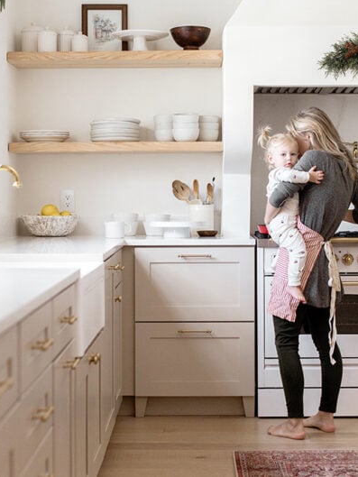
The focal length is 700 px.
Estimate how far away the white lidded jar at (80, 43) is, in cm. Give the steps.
Endpoints: (80, 31), (80, 52)
Actual size ≈ 10.9 cm
Size in pixels = 52 - 31 = 21 px
Depth = focal length · actual size / size in pixels = 700 · 10.9 / 21 = 363.3 cm
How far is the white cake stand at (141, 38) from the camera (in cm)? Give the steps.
Endpoints: (112, 34), (168, 34)
Actual size ≈ 29.2 cm
Size in pixels = 168 - 112 = 56 px
Depth = focal length · actual size / size in pixels = 700 · 29.2 / 56 = 365.0 cm
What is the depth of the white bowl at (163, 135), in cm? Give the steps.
Endpoints: (154, 135), (172, 135)
Actual size ≈ 9.6 cm
Size in pixels = 172 - 154 = 18 px
Depth = focal length · actual size / size in pixels = 700 · 9.6 / 18 = 373.3 cm
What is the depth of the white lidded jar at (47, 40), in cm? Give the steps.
Endpoints: (47, 28), (47, 52)
Actual size ≈ 12.6 cm
Size in pixels = 52 - 28 = 24 px
Depth = focal length · actual size / size in pixels = 700 · 12.6 / 24 = 367.5 cm
